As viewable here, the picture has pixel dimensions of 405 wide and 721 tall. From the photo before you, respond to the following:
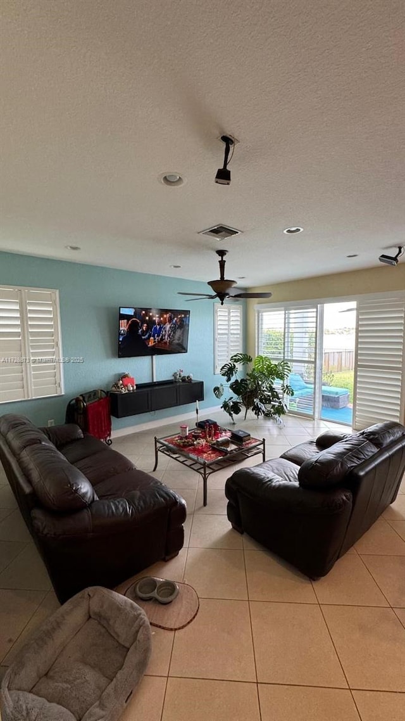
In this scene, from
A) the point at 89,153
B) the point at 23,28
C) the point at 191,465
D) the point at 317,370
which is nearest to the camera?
the point at 23,28

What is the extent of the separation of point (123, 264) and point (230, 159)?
9.21 ft

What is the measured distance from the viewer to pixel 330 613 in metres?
1.69

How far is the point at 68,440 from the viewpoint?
3223 mm

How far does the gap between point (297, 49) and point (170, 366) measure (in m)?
4.50

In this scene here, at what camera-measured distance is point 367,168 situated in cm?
172

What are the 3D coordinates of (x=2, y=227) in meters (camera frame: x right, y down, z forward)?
(-1.81, -1.20, 2.64)

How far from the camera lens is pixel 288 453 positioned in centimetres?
298

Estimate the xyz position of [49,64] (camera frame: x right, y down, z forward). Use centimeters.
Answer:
(-56, -108, 107)

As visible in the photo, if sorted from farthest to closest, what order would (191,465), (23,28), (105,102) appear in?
1. (191,465)
2. (105,102)
3. (23,28)

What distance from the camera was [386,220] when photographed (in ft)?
8.26

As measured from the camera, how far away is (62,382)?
13.3ft

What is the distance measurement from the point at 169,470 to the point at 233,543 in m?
1.35

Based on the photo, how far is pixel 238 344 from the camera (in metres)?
6.47

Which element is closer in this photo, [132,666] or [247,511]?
[132,666]

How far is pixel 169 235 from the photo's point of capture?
2.85 meters

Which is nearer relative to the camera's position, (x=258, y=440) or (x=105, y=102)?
(x=105, y=102)

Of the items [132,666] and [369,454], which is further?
[369,454]

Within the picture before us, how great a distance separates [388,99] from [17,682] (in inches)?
114

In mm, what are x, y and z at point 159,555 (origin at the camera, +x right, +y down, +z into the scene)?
(-297, 1335, 2010)

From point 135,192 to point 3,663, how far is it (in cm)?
274

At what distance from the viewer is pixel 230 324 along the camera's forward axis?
20.4ft

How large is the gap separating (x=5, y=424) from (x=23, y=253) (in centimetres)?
213
